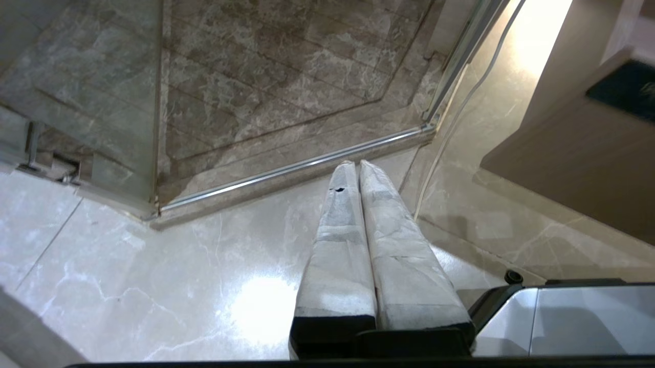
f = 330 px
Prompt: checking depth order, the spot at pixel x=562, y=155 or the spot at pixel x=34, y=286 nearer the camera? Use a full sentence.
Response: In the comparison between the spot at pixel x=562, y=155 and the spot at pixel x=34, y=286, the closer to the camera is the spot at pixel x=562, y=155.

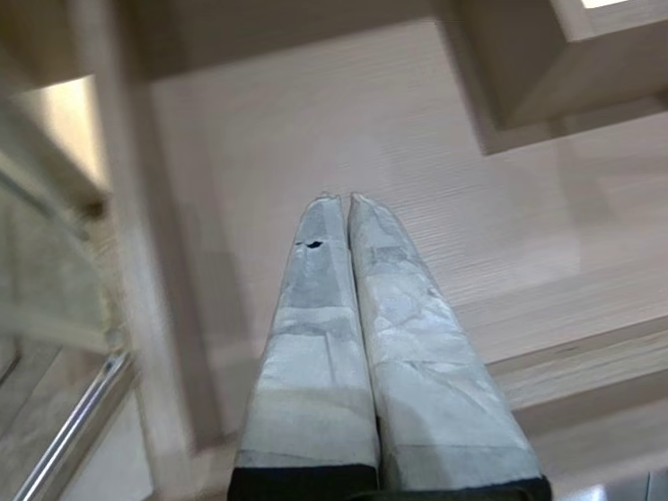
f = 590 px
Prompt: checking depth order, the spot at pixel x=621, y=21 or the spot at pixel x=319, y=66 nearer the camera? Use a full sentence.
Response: In the comparison between the spot at pixel x=621, y=21 and the spot at pixel x=319, y=66, the closer to the camera is the spot at pixel x=621, y=21.

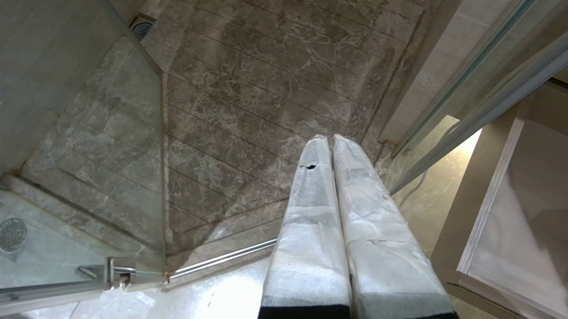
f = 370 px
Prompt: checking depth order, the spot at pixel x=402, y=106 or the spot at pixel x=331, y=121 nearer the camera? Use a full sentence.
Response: In the comparison between the spot at pixel x=402, y=106 and the spot at pixel x=331, y=121, the closer to the camera is the spot at pixel x=402, y=106.

